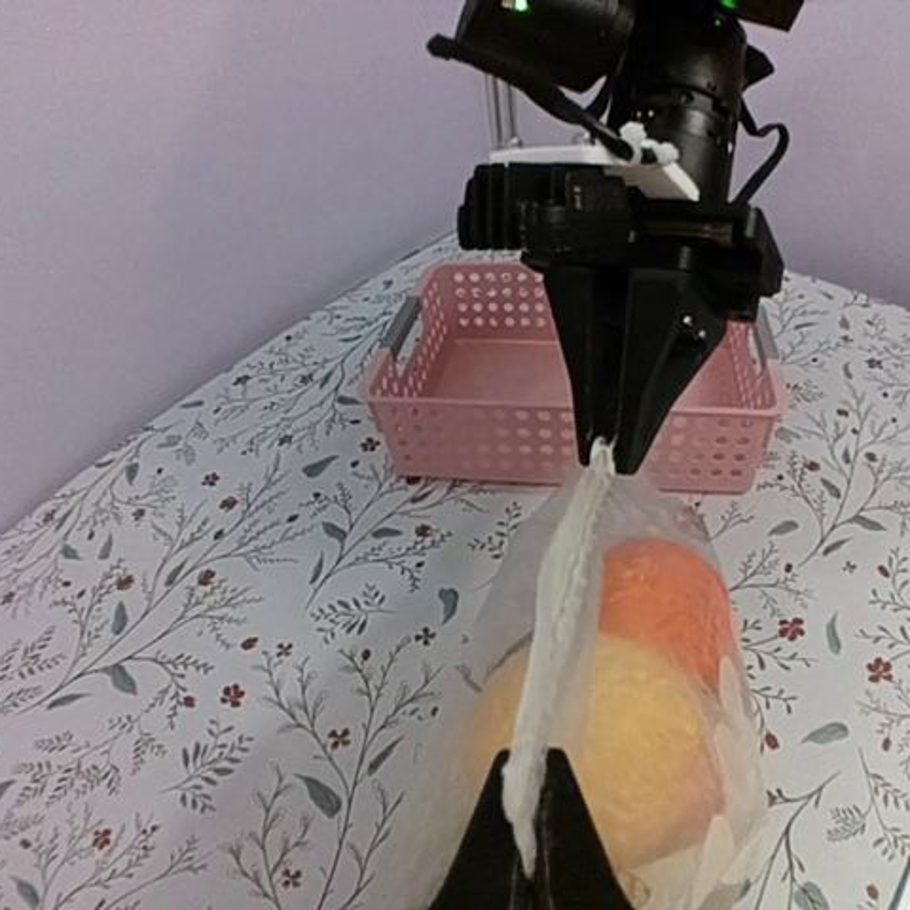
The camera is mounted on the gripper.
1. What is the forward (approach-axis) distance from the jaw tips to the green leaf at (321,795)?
Roughly 13.2cm.
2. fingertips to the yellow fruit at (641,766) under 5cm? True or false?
false
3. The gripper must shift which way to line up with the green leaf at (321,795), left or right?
Easy: left.
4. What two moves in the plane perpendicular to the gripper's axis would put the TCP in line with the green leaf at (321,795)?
The gripper should go 11.4cm left and 21.6cm down.
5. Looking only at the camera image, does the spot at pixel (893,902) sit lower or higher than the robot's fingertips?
The spot at pixel (893,902) is lower in the camera image.
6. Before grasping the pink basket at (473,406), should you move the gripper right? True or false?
false
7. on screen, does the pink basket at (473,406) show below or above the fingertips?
The pink basket at (473,406) appears above the fingertips in the image.
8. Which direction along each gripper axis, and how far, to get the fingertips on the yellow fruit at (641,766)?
It's 2.8cm right, 4.9cm down and 3.6cm forward.
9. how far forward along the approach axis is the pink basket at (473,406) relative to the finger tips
32.8cm in the pointing direction.
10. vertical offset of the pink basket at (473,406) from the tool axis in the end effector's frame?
It's 7.0cm down in the gripper's frame.
